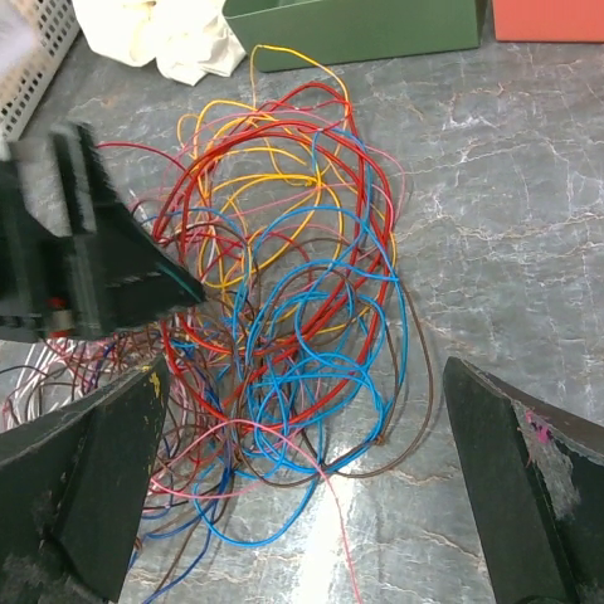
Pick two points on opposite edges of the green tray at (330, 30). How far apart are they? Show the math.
Actual size ≈ 19.0 cm
Edges: (234, 32), (480, 32)
Size in pixels = 480 − 234 = 246 px
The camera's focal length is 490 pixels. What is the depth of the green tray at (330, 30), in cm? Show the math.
Distance = focal length × actual size ÷ size in pixels = 490 × 19.0 ÷ 246 = 37.8 cm
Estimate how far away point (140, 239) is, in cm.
25.7
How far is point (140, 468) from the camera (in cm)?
12.4
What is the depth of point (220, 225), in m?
0.377
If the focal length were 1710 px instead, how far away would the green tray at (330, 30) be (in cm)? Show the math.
Distance = focal length × actual size ÷ size in pixels = 1710 × 19.0 ÷ 246 = 132.1 cm
